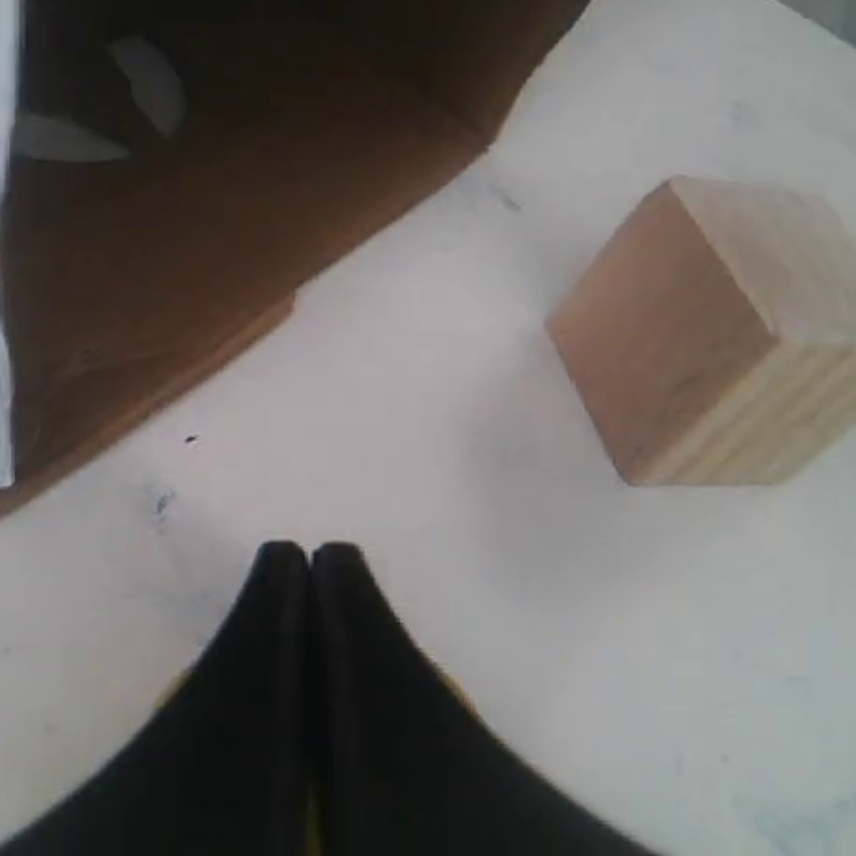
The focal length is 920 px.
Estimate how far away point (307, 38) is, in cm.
34.6
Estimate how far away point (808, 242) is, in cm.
23.7
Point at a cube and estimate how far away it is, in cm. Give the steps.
Position in the image: (720, 333)
Opposite edges: (596, 431), (850, 234)
Apparent span = √((850 − 596)² + (431 − 234)²) = 321 px
True span ≈ 8.3 cm
Distance from the camera = focal length × true span ÷ apparent span = 920 × 8.3 ÷ 321 = 23.8 cm
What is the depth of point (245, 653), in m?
0.088
